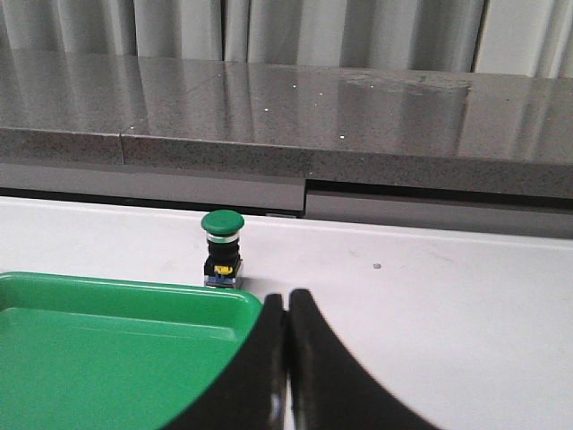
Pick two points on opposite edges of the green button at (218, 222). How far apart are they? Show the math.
Physical size ~ 3.7 cm
Endpoints: (201, 222), (243, 222)
Size in the image = 243 - 201 = 42 px
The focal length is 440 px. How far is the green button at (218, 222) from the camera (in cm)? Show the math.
Distance = focal length * physical size / size in the image = 440 * 3.7 / 42 = 38.8 cm
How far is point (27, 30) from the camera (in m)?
1.036
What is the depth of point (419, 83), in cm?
88.3
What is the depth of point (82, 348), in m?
0.351
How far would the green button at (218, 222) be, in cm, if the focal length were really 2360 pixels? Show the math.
Distance = focal length * physical size / size in the image = 2360 * 3.7 / 42 = 207.9 cm
